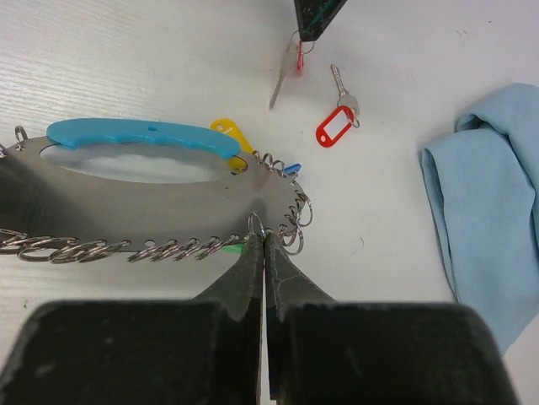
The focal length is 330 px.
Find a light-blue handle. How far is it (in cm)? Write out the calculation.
Pixel: (77, 132)
Edges: (46, 130), (239, 143)
Span in pixels = sqrt((239 - 46)**2 + (143 - 130)**2) = 193 px
Actual span ~ 11.3 cm
Depth = focal length * actual span / span in pixels = 330 * 11.3 / 193 = 19.3 cm
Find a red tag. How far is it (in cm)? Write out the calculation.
Pixel: (330, 131)
Edges: (326, 118), (343, 134)
Span in pixels = sqrt((343 - 326)**2 + (134 - 118)**2) = 23 px
Actual span ~ 2.2 cm
Depth = focal length * actual span / span in pixels = 330 * 2.2 / 23 = 31.6 cm
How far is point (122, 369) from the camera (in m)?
0.030
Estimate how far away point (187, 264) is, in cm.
23.7
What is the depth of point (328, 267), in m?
0.296
